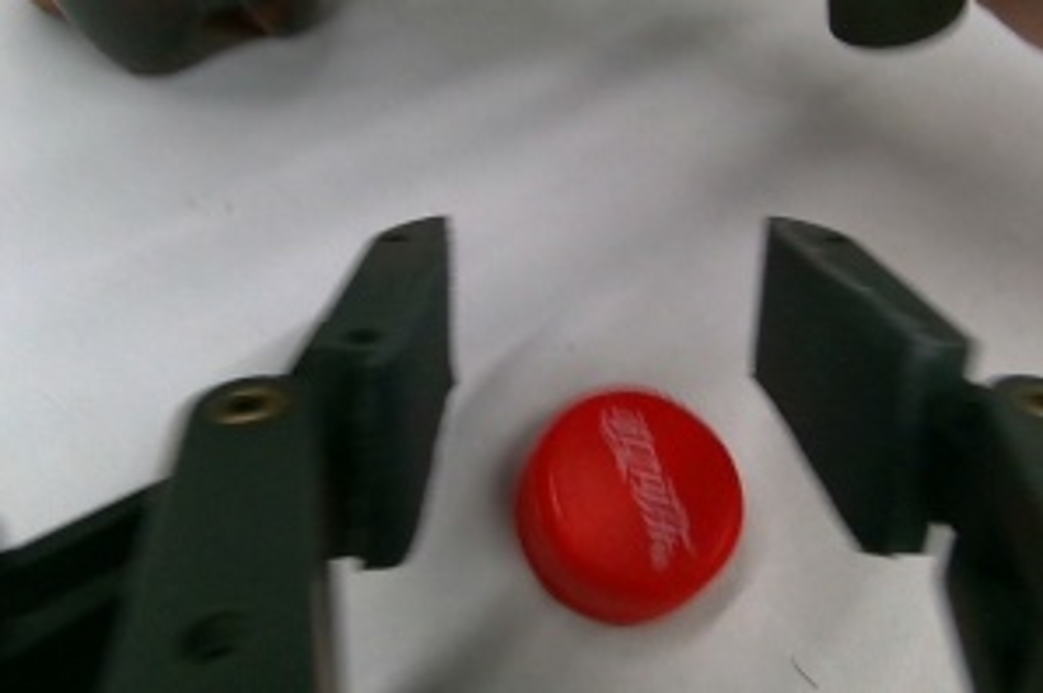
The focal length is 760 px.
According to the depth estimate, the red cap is 10.6 cm from the camera.
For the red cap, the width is 3.1 cm.
